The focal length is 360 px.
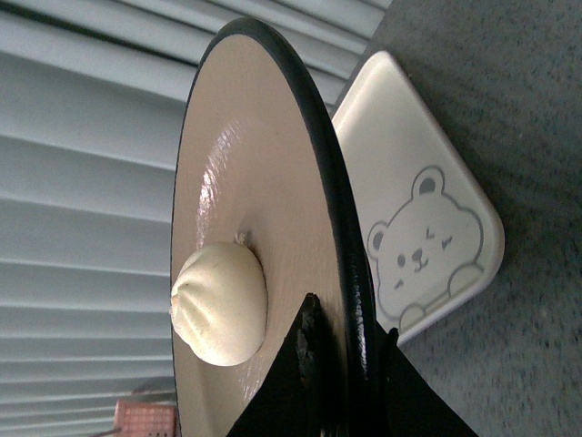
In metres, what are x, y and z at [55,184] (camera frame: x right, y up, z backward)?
(-0.324, 0.053, -0.492)

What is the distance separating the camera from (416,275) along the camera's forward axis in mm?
260

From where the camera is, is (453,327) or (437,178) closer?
(453,327)

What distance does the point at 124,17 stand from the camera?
34.6cm

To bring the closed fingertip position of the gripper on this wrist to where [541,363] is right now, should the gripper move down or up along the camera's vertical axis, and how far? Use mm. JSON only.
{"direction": "down", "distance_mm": 46}

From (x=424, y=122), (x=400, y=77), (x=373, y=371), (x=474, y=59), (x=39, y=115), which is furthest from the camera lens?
(x=39, y=115)

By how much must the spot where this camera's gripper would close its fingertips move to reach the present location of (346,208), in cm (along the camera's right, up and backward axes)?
(0.3, 2.5, 3.0)

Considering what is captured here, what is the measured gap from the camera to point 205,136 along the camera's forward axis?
0.207 meters

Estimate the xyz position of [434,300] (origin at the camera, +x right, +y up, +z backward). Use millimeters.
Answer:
(95, -52, -240)

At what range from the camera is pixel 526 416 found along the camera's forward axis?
177 millimetres

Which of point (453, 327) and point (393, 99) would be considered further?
point (393, 99)

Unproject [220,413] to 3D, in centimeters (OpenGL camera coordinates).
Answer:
(-3.9, -10.5, -19.8)

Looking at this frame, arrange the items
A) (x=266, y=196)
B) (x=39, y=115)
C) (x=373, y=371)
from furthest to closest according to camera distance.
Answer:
(x=39, y=115) → (x=266, y=196) → (x=373, y=371)

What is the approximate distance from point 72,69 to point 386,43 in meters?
0.328

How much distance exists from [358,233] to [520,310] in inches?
6.51

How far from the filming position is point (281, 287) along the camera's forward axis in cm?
14.1

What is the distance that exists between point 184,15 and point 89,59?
11.2 centimetres

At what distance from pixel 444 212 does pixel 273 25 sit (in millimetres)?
260

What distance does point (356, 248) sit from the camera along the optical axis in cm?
6.9

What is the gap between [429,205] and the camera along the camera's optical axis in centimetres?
26.1

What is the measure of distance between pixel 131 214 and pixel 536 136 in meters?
0.513

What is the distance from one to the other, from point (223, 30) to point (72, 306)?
2.437 ft

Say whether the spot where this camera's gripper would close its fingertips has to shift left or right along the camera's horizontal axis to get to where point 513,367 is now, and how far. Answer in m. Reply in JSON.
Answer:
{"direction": "right", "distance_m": 0.108}

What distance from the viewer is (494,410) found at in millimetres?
192

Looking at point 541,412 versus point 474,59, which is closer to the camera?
point 541,412

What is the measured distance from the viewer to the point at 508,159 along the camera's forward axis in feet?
0.691

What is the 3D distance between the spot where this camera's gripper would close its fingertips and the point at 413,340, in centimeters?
18.3
